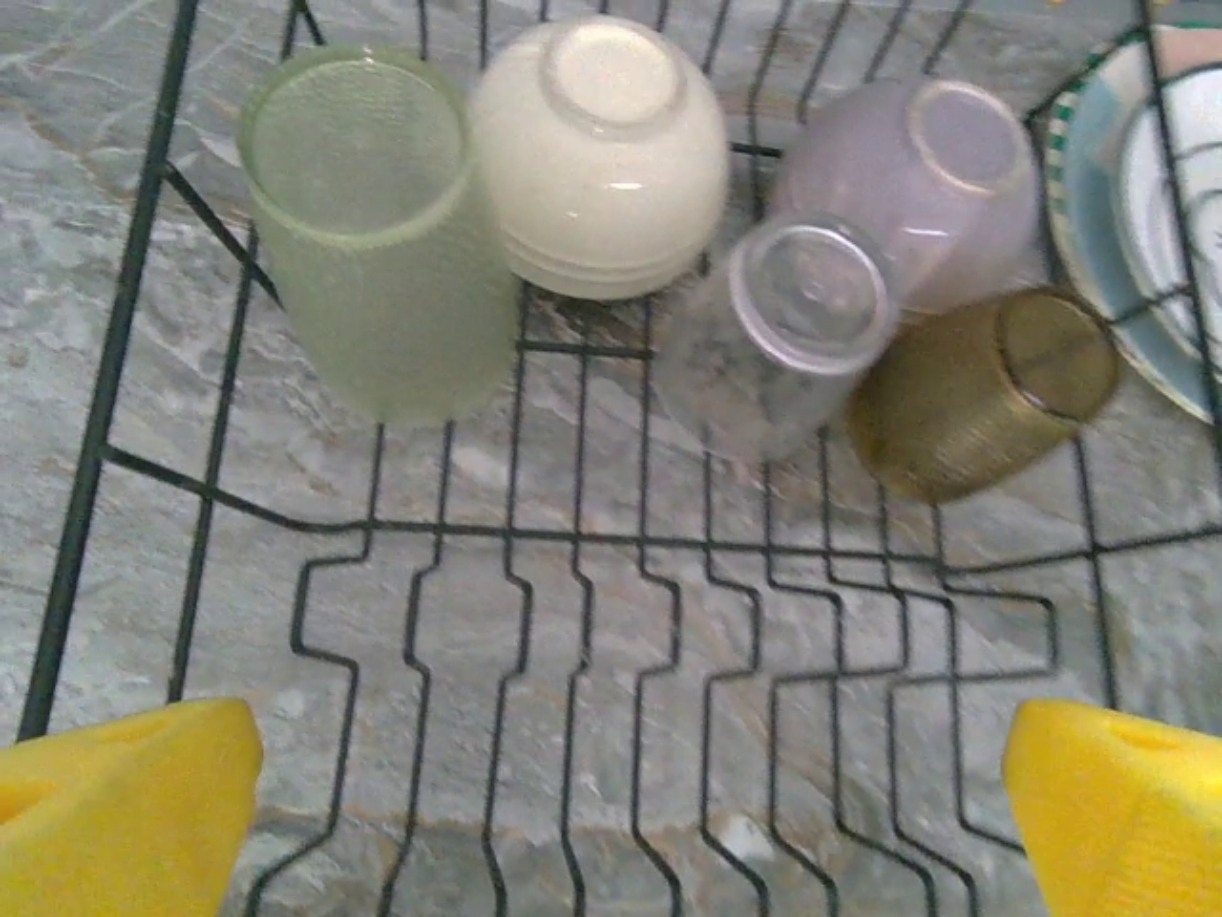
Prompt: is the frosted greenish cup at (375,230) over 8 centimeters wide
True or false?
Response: False

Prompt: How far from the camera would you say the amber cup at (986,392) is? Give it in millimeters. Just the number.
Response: 249

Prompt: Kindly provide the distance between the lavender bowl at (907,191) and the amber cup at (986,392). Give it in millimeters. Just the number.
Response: 86

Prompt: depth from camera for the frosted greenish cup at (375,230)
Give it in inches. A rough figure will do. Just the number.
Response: 7

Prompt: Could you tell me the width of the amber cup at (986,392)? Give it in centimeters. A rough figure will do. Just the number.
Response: 6

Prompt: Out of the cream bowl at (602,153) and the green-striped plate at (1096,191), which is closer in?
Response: cream bowl

